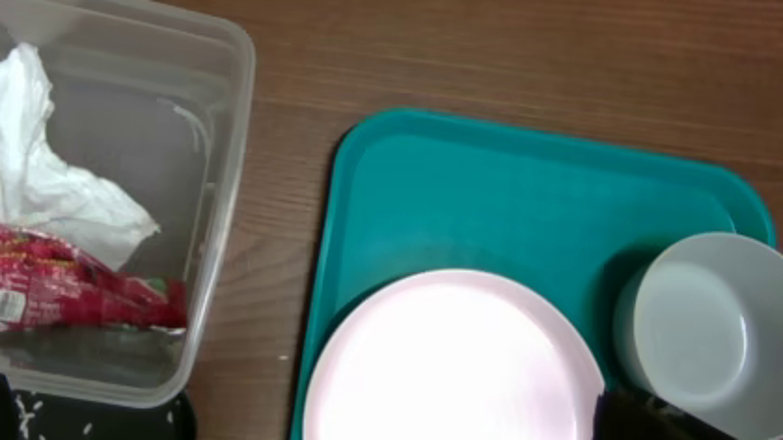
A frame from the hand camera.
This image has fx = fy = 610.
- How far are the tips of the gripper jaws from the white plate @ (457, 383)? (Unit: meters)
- 0.304 meters from the fingertips.
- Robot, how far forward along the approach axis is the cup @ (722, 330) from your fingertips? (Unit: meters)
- Estimated 0.244 meters.
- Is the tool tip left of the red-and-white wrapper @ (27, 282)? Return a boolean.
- false
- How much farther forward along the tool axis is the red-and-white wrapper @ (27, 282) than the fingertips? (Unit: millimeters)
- Looks like 202 millimeters.
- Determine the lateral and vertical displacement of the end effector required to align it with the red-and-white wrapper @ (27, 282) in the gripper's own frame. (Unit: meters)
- Move the gripper 0.152 meters to the left and 0.116 meters down.
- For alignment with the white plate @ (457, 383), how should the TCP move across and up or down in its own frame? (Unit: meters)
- The sideways and vertical offset from the gripper's axis to the white plate @ (457, 383) is 0.093 meters to the right and 0.197 meters down.
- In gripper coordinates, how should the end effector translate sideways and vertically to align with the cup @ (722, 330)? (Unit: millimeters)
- In the tool frame, pointing the fingers straight at the cup @ (722, 330) calls for a shift of 273 millimeters to the right and 183 millimeters down.
